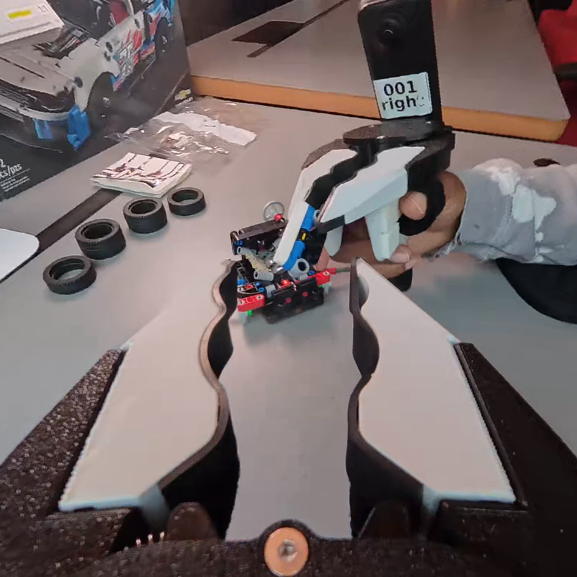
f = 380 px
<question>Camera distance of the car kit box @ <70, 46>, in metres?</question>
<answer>About 0.504m.</answer>
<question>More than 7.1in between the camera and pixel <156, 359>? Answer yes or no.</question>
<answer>No.</answer>
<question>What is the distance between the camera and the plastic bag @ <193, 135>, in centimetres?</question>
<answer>About 59.1cm.</answer>
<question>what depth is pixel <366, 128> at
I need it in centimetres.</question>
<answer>About 29.6cm.</answer>
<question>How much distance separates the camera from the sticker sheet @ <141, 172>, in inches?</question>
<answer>About 20.5in.</answer>
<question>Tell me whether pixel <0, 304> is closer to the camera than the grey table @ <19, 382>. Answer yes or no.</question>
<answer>No.</answer>
